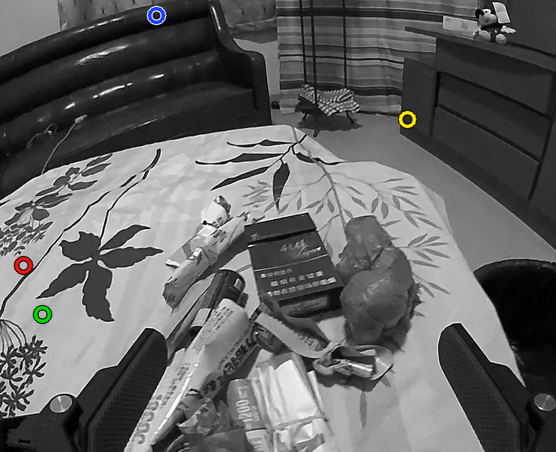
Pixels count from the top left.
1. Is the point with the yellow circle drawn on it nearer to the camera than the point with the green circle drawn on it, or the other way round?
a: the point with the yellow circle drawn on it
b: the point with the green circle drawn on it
b
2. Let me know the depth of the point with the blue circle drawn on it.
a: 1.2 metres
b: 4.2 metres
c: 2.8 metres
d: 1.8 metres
d
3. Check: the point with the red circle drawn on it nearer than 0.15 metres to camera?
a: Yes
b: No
b
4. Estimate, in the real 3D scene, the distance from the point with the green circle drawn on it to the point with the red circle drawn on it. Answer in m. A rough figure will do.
0.1 metres
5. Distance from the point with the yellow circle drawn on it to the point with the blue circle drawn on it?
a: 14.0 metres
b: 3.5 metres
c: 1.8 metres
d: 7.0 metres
c
